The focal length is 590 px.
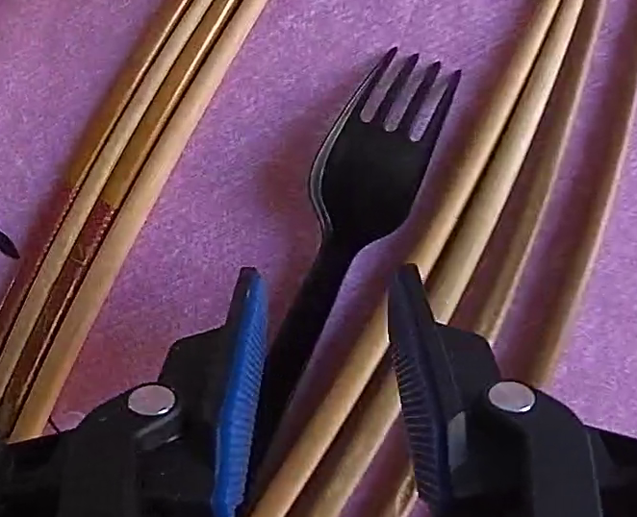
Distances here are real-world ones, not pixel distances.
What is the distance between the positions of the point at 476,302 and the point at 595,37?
0.254 feet

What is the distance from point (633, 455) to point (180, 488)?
2.44 inches

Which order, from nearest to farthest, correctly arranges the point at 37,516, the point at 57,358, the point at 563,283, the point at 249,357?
1. the point at 37,516
2. the point at 249,357
3. the point at 563,283
4. the point at 57,358

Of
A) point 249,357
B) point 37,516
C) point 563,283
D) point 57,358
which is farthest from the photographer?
point 57,358

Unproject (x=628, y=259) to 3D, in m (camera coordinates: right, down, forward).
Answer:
(0.078, 0.003, 0.136)

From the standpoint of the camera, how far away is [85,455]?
0.071 metres

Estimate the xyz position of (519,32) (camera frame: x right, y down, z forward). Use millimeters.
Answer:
(55, -60, 146)

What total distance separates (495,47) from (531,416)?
0.107 meters

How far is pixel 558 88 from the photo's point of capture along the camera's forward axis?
0.142m

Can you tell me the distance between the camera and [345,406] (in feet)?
0.471

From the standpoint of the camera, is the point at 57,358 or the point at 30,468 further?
the point at 57,358

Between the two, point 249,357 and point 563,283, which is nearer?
point 249,357

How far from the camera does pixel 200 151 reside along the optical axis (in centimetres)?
16.1

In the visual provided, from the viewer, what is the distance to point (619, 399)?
5.27 inches

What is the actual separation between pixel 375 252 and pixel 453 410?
0.236 ft

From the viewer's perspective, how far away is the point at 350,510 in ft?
0.471

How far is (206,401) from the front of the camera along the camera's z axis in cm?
8.6

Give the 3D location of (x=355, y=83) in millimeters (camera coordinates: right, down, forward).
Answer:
(10, -47, 154)

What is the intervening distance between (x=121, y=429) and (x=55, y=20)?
158 mm

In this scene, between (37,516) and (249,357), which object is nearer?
(37,516)

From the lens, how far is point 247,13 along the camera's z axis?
15.9 centimetres

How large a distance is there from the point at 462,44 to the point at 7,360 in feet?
0.536

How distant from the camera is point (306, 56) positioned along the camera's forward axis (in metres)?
0.158
